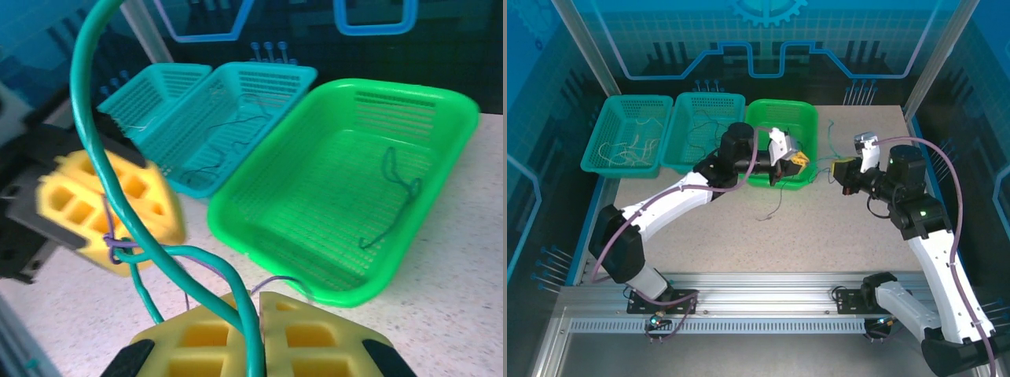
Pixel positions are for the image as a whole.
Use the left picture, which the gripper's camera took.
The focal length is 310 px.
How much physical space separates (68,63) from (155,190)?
30.27 inches

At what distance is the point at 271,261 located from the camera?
0.360 meters

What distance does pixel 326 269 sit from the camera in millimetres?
431

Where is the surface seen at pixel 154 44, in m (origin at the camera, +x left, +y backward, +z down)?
(0.277, -0.861, -0.416)

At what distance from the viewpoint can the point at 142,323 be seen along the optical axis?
0.470 meters

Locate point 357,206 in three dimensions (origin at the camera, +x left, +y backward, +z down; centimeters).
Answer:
(-16.5, -48.0, 2.4)

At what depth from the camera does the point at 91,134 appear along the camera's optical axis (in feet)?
0.228

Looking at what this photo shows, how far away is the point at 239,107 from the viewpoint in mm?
762

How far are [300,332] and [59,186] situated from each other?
0.119 m

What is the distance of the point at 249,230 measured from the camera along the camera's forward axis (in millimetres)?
501

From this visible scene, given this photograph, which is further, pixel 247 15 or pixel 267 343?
pixel 247 15

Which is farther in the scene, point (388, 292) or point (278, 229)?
point (278, 229)

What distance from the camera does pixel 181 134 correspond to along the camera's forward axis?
2.207 feet

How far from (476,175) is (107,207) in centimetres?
51.3

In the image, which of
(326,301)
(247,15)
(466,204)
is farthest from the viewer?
(247,15)

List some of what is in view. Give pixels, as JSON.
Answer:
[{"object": "dark green cable", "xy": [410, 191]}]

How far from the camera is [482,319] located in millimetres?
341

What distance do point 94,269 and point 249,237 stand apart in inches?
12.19
